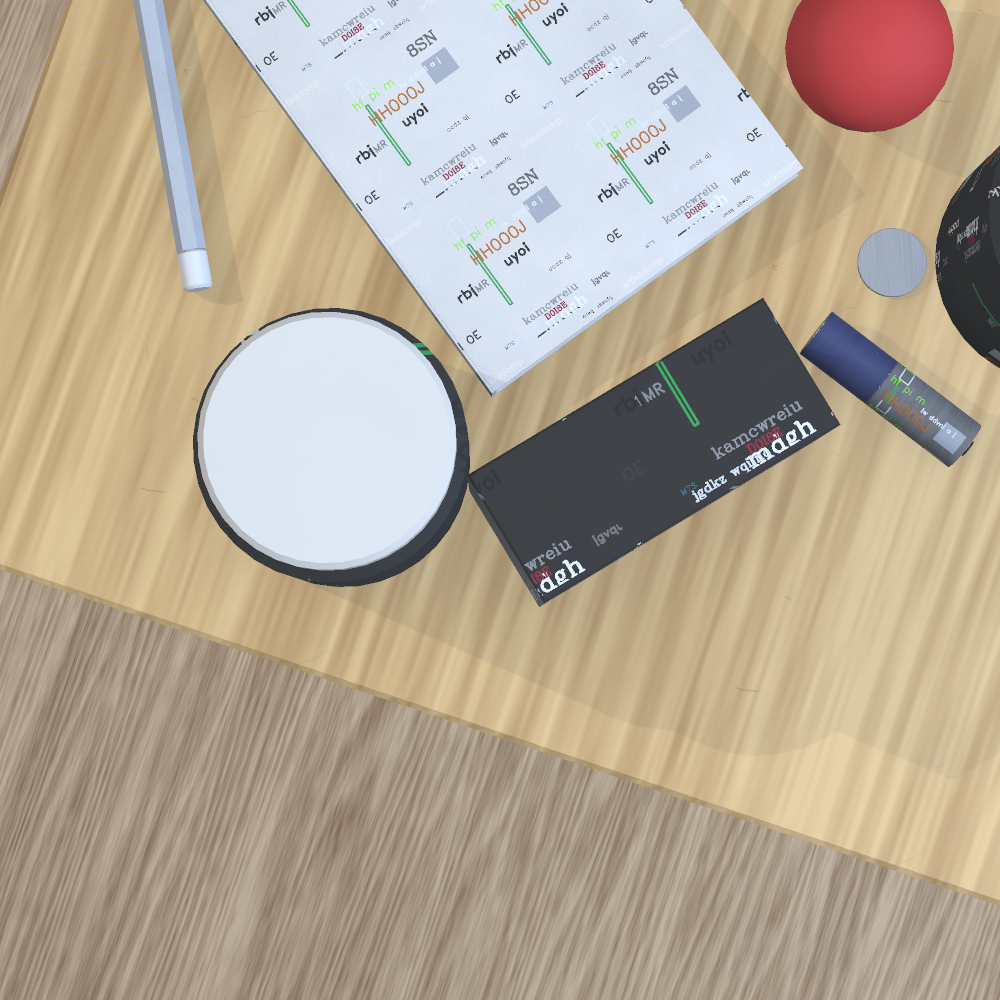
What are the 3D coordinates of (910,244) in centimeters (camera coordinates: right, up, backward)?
(14.3, 8.9, -92.0)

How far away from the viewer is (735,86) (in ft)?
2.983

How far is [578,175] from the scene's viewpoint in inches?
35.73

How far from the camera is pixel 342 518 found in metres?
0.819

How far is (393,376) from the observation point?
82.1cm

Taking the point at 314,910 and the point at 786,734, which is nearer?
the point at 786,734

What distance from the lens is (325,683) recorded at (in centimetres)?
154.9

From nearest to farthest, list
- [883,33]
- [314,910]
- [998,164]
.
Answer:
[998,164] → [883,33] → [314,910]

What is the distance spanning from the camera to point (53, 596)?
5.092ft

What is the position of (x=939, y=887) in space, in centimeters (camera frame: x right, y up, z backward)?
(25.8, -22.7, -154.4)

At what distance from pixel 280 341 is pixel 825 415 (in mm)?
172

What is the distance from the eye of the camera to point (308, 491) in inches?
32.24

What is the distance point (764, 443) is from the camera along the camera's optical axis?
2.709 ft

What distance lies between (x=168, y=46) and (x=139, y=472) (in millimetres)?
149

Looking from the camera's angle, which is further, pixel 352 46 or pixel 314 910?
pixel 314 910

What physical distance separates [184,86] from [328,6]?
0.059 meters

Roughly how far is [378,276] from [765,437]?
0.168m
